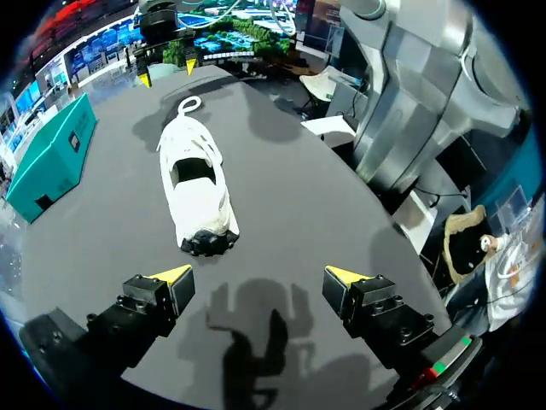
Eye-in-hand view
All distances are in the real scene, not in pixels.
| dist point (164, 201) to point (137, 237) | 79 millimeters |
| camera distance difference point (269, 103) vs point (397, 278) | 250 millimeters |
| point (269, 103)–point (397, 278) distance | 557 millimeters |
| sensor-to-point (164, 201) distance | 275 millimeters |
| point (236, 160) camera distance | 344 millimeters |
